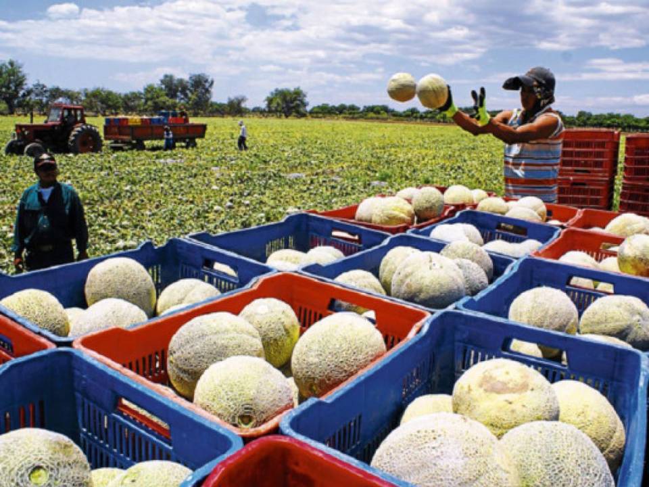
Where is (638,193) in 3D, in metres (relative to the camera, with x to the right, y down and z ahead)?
(4.06, -0.65, 7.34)

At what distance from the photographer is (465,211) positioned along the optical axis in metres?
5.81

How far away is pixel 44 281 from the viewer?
3.62 metres

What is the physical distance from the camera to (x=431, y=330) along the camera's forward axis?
9.27 feet

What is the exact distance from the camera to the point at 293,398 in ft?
8.29

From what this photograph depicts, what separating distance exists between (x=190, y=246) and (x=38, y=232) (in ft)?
5.08

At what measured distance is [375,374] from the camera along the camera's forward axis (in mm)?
2377

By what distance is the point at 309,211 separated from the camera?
568 centimetres

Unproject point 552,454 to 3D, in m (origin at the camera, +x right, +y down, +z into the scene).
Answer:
(0.79, 0.73, 1.96)

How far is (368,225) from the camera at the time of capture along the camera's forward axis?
5.33m

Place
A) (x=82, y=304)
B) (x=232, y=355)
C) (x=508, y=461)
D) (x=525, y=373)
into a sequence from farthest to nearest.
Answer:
(x=82, y=304) → (x=232, y=355) → (x=525, y=373) → (x=508, y=461)

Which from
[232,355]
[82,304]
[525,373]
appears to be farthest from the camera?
[82,304]

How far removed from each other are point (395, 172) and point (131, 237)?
11.9 meters

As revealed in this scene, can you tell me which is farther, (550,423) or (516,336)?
(516,336)

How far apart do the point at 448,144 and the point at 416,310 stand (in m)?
33.5

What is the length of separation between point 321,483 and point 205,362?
3.88 ft

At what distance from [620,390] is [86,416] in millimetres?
2402

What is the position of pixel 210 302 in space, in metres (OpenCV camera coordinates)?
(-0.65, 0.33, 3.23)

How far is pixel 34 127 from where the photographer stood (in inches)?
816

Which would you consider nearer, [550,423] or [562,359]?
[550,423]

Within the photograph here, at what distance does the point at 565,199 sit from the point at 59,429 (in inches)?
295

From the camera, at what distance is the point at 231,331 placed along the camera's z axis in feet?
9.38

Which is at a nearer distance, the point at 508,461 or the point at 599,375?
the point at 508,461
